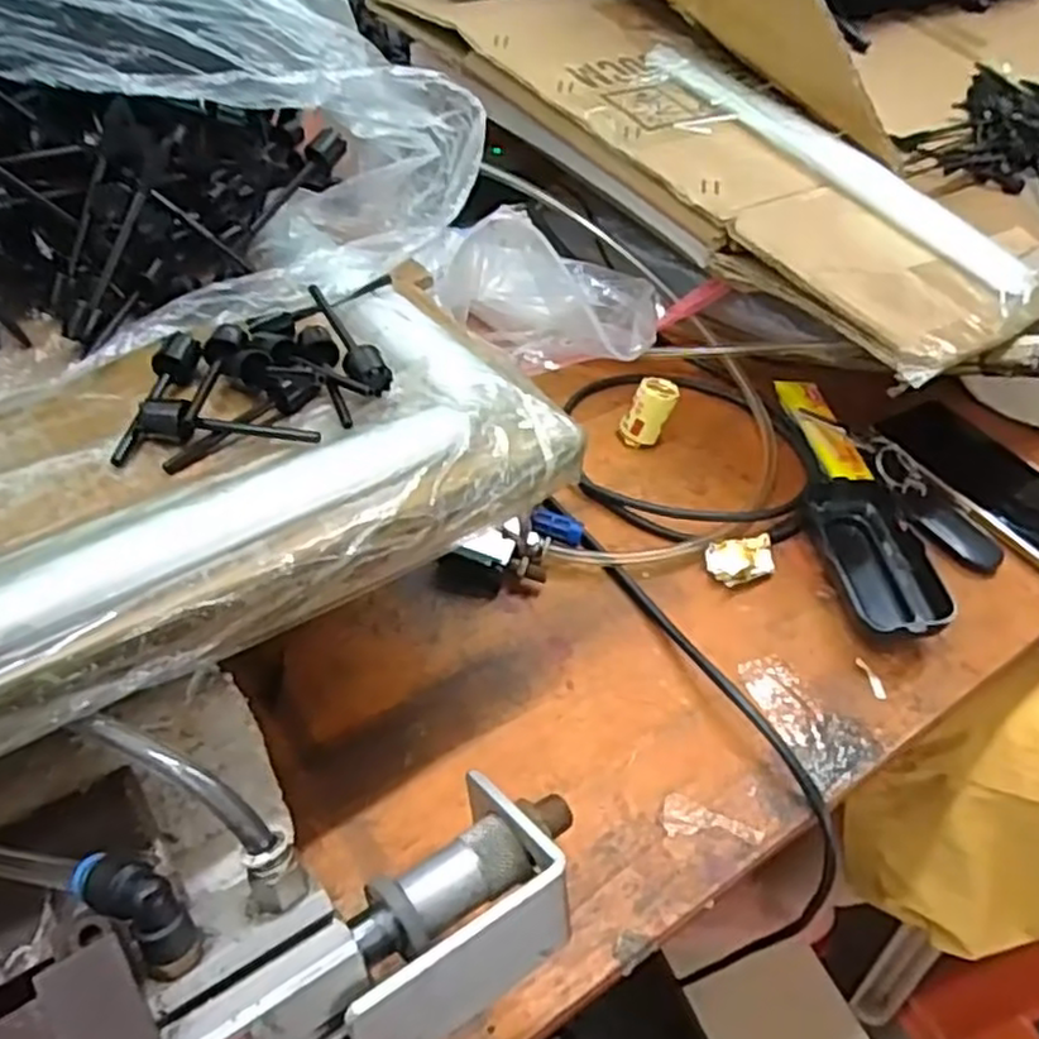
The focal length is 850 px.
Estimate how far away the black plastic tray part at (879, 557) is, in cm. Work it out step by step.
Edge pixels: (836, 478), (917, 636)
Physical span ≈ 10.1 cm
Span in pixels = √((917 − 836)² + (636 − 478)²) = 178 px
Distance = focal length × physical span ÷ span in pixels = 850 × 10.1 ÷ 178 = 48.2 cm
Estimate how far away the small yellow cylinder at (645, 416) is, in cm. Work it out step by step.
Edge pixels: (665, 379), (631, 447)
Physical span ≈ 4.9 cm
Span in pixels = √((665 − 631)² + (447 − 379)²) = 76 px
Distance = focal length × physical span ÷ span in pixels = 850 × 4.9 ÷ 76 = 54.8 cm
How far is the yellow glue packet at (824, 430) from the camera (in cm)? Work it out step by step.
Edge pixels: (790, 381), (853, 480)
Physical span ≈ 7.8 cm
Span in pixels = √((853 − 790)² + (480 − 381)²) = 117 px
Distance = focal length × physical span ÷ span in pixels = 850 × 7.8 ÷ 117 = 56.7 cm
